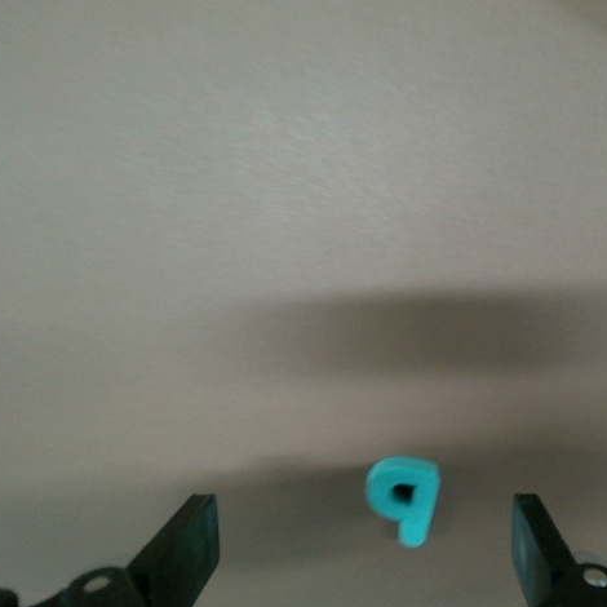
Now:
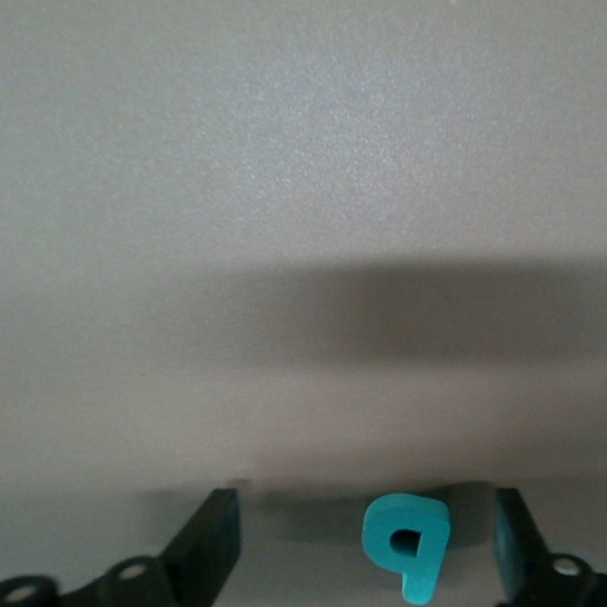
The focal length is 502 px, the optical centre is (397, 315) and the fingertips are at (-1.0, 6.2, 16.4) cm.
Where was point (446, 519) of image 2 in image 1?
[437, 473]
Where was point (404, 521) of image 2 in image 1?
[402, 478]
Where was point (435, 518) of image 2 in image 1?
[428, 473]
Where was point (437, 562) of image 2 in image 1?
[429, 508]
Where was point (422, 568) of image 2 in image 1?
[417, 515]
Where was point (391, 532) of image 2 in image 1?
[391, 487]
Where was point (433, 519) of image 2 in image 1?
[426, 474]
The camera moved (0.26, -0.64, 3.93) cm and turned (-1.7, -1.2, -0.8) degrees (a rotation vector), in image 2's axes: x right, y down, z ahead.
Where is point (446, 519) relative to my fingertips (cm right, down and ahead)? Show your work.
In image 1: (437, 473)
Lens distortion: small
Without the rotation = (437, 473) rotated by (1.7, 1.2, 0.8) degrees = (445, 458)
Shift in y = 458 − 519 = -61 px
Pixels from centre = 458 − 315 = 143 px
Depth = (focal length × move down − pixels from centre × move ahead) / shift = (502 × (-0.64) − 143 × 3.93) / (-61) = (-321.28 − 561.99) / (-61) = -883.27 / (-61) = 14.5 cm
Right of the camera = (x − centre x) × depth / focal length = (446 − 397) × 14.5 / 502 = 1.4 cm
Down from the camera = (y − centre y) × depth / focal length = (519 − 315) × 14.5 / 502 = 5.9 cm
From the fingertips = (right, down, depth) − fingertips = (1.4, 5.9, 14.5) − (-1.0, 6.2, 16.4) = (2.4, -0.3, -1.9) cm
Between the fingers? maybe
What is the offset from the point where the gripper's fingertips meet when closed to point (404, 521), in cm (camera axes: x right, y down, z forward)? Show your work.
In image 1: (402, 478)
Lens distortion: small
Without the rotation = (402, 478) rotated by (1.7, 1.2, 0.8) degrees = (410, 462)
Shift in y = 462 − 521 = -59 px
Pixels from centre = 462 − 315 = 147 px
Depth = (focal length × move down − pixels from centre × move ahead) / shift = (502 × (-0.64) − 147 × 3.93) / (-59) = (-321.28 − 577.71) / (-59) = -898.99 / (-59) = 15.2 cm
Right of the camera = (x − centre x) × depth / focal length = (404 − 397) × 15.2 / 502 = 0.2 cm
Down from the camera = (y − centre y) × depth / focal length = (521 − 315) × 15.2 / 502 = 6.2 cm
From the fingertips = (right, down, depth) − fingertips = (0.2, 6.2, 15.2) − (-1.0, 6.2, 16.4) = (1.2, 0.0, -1.2) cm
Between the fingers? yes
